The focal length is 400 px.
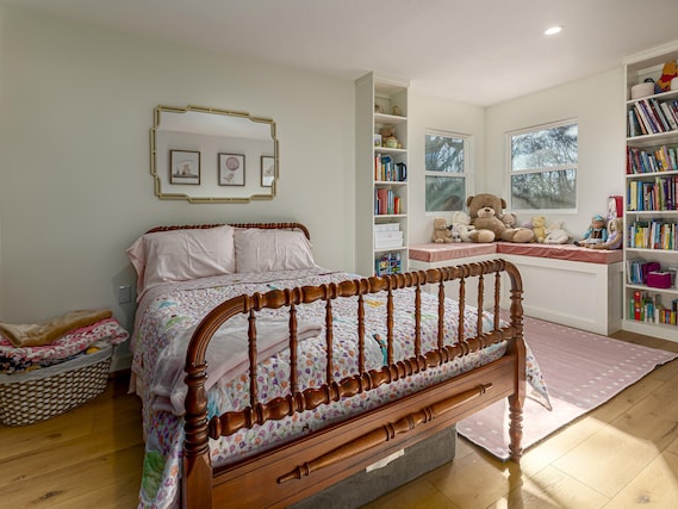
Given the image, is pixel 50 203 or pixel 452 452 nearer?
pixel 452 452

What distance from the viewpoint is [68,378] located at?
233 centimetres

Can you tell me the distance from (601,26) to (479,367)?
8.99ft

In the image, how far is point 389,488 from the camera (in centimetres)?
164

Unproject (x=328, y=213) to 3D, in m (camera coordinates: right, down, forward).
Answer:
(-0.10, -0.39, 3.90)

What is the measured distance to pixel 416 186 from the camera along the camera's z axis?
4.64 meters

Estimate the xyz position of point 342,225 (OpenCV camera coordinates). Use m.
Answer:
(0.04, -0.28, 4.00)

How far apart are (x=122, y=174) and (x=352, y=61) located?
2.07m

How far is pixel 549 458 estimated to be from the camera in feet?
6.02

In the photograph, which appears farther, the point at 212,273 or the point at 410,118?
the point at 410,118

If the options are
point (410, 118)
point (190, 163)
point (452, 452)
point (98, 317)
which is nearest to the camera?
point (452, 452)

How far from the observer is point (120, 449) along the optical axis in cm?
198

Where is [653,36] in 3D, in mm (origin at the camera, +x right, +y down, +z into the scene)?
(2415, -1673, 3037)

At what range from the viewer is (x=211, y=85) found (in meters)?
3.28

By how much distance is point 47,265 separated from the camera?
276 centimetres

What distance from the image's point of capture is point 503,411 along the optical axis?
2.24 meters

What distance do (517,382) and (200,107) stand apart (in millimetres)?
2933

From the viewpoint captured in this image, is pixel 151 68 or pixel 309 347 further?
pixel 151 68

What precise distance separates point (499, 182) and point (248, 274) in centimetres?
356

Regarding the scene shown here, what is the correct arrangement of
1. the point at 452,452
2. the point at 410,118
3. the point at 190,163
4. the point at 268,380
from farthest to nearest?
the point at 410,118
the point at 190,163
the point at 452,452
the point at 268,380

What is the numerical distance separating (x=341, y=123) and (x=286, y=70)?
69cm

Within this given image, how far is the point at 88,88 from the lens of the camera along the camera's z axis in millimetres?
2826

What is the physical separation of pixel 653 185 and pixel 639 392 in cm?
193
